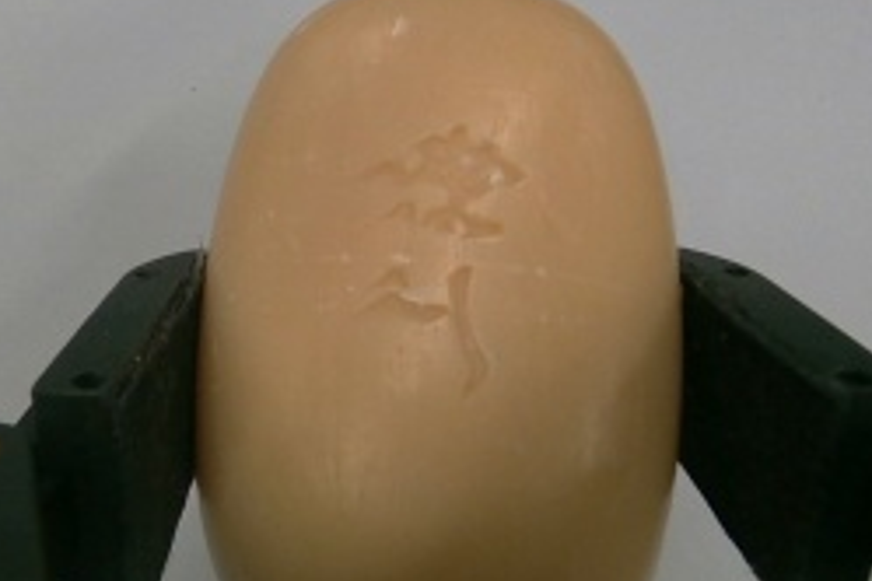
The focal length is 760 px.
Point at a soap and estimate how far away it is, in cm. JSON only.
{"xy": [439, 386], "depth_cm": 7.4}
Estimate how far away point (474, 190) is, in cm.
8.0
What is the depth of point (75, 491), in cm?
6.8
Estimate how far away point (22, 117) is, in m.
0.18
